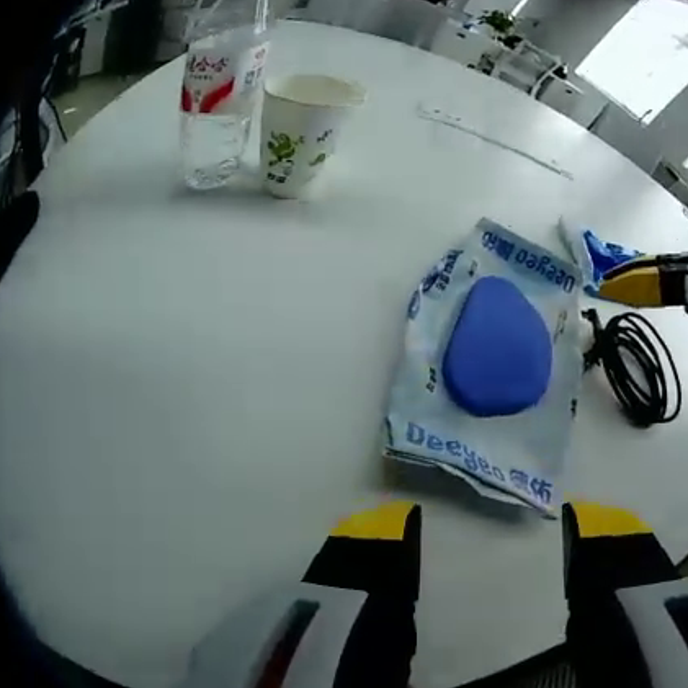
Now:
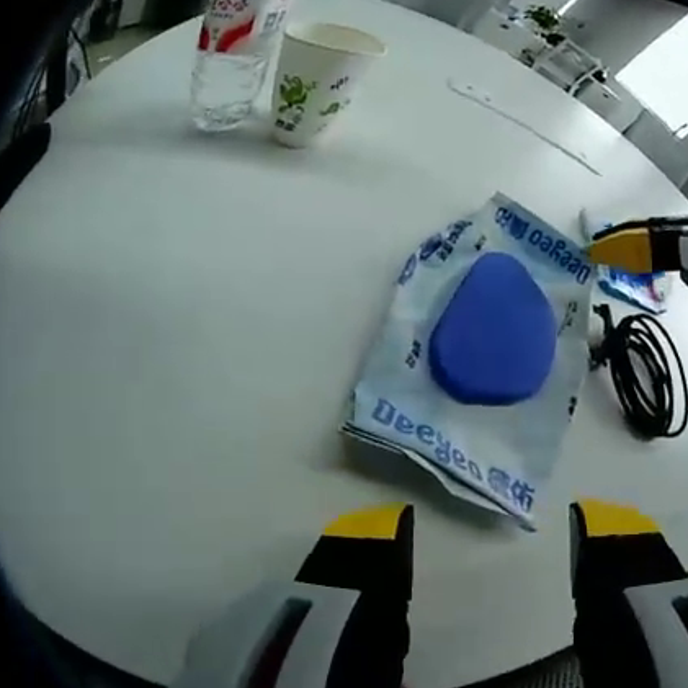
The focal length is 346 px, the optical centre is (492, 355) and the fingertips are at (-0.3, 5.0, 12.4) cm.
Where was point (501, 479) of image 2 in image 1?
[521, 478]
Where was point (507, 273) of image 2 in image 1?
[501, 294]
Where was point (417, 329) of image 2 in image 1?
[431, 357]
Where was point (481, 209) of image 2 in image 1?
[469, 236]
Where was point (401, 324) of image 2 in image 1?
[416, 355]
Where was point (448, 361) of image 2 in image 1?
[461, 382]
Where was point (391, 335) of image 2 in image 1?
[410, 366]
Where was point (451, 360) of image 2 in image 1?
[464, 380]
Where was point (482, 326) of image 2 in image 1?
[486, 346]
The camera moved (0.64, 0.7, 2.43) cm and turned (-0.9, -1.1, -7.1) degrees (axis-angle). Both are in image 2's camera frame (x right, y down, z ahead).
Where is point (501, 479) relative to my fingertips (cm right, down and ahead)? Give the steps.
Match in image 1: (521, 478)
Lens distortion: small
With the camera's turn undone = (521, 478) rotated by (0.9, 1.1, 7.1) degrees = (512, 475)
Parallax in x = 512 - 501 = 11 px
Pixels from centre = 512 - 492 = 20 px
Depth = (focal length · move right - pixels from centre · move ahead) / parallax = (346 · 0.64 - 20 · 2.43) / 11 = (221.44 - 48.6) / 11 = 172.84 / 11 = 15.7 cm
Right of the camera ≈ 0.4 cm
Down from the camera ≈ 5.8 cm
Offset = (right, down, depth) - fingertips = (0.4, 5.8, 15.7) - (-0.3, 5.0, 12.4) = (0.7, 0.8, 3.3) cm
Between the fingers? no
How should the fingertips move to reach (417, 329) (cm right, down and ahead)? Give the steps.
Match in image 1: (431, 357)
Lens distortion: small
With the camera's turn undone = (431, 357) rotated by (0.9, 1.1, 7.1) degrees = (438, 344)
Parallax in x = 438 - 417 = 21 px
Pixels from centre = 438 - 492 = -54 px
Depth = (focal length · move right - pixels from centre · move ahead) / parallax = (346 · 0.64 - (-54) · 2.43) / 21 = (221.44 - (-131.22)) / 21 = 352.66 / 21 = 16.8 cm
Right of the camera = (x - centre x) · depth / focal length = (417 - 492) · 16.8 / 346 = -3.6 cm
Down from the camera = (y - centre y) · depth / focal length = (329 - 355) · 16.8 / 346 = -1.3 cm
Offset = (right, down, depth) - fingertips = (-3.6, -1.3, 16.8) - (-0.3, 5.0, 12.4) = (-3.3, -6.3, 4.4) cm
Between the fingers? no
